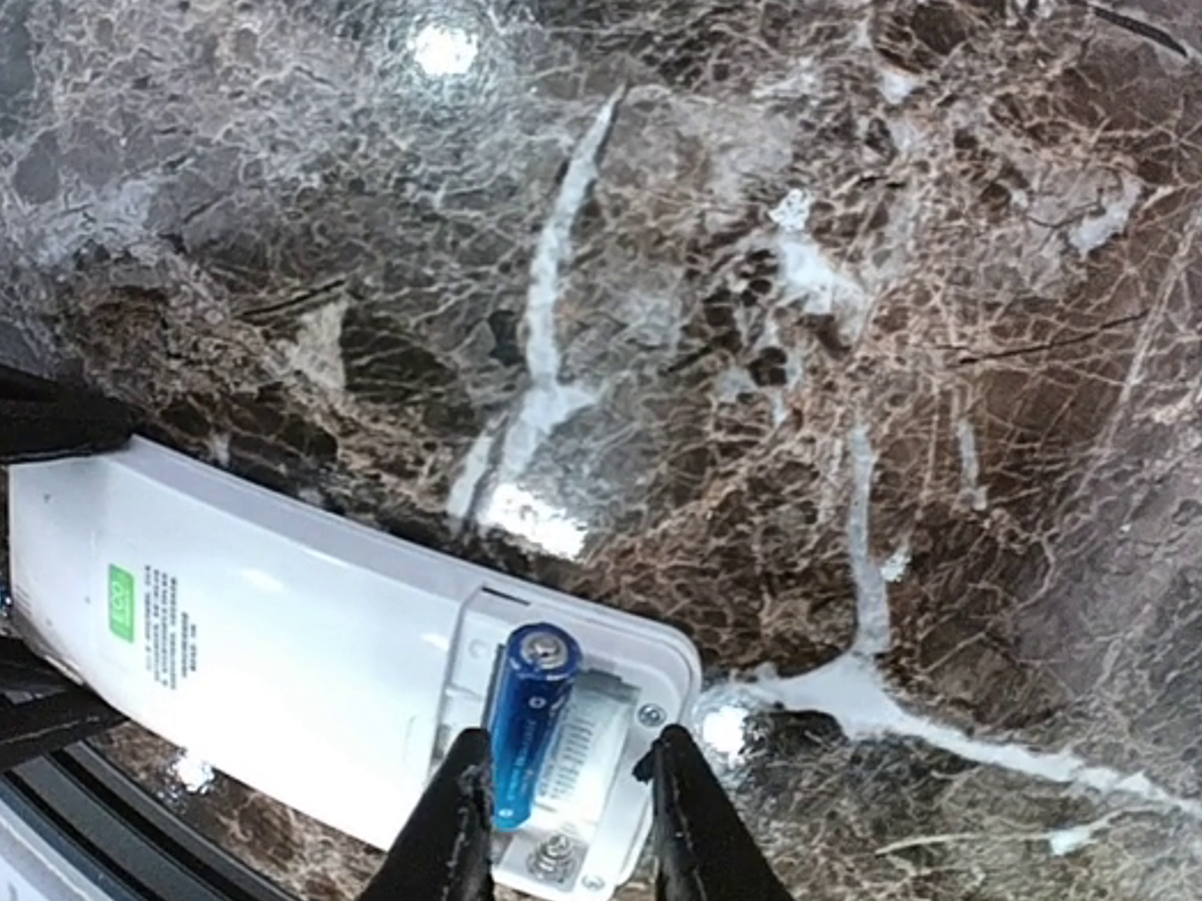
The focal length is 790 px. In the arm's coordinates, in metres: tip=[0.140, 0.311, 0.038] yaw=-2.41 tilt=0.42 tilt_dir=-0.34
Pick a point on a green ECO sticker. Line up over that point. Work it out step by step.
Green ECO sticker: at (122, 587)
Going straight down, the gripper lands at: (596, 702)
Error right in the picture ~ -0.086 m
Error up in the picture ~ 0.010 m
Picture right, in the arm's axes = (cos(yaw), sin(yaw)) = (cos(-2.41), sin(-2.41)) = (-0.744, -0.668)
Picture up, in the arm's axes = (-sin(yaw), cos(yaw)) = (0.668, -0.744)
Move = error right * picture right + error up * picture up = -0.086 * (-0.744, -0.668) + 0.010 * (0.668, -0.744) = (0.071, 0.050) m
Goal = tip + move = (0.140, 0.311) + (0.071, 0.050) = (0.211, 0.361) m
Length of the move = sqrt(0.071**2 + 0.050**2) = 0.087 m
Lined up before moving (within 0.02 m)? 0.087 >= 0.02, so no
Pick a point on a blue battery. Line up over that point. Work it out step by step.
Blue battery: at (536, 667)
Going straight down, the gripper lands at: (596, 702)
Error right in the picture ~ -0.006 m
Error up in the picture ~ 0.011 m
Picture right, in the arm's axes = (cos(yaw), sin(yaw)) = (cos(-2.41), sin(-2.41)) = (-0.744, -0.668)
Picture up, in the arm's axes = (-sin(yaw), cos(yaw)) = (0.668, -0.744)
Move = error right * picture right + error up * picture up = -0.006 * (-0.744, -0.668) + 0.011 * (0.668, -0.744) = (0.012, -0.004) m
Goal = tip + move = (0.140, 0.311) + (0.012, -0.004) = (0.152, 0.307) m
Length of the move = sqrt(0.012**2 + (-0.004)**2) = 0.013 m
Lined up before moving (within 0.02 m)? 0.013 < 0.02, so yes
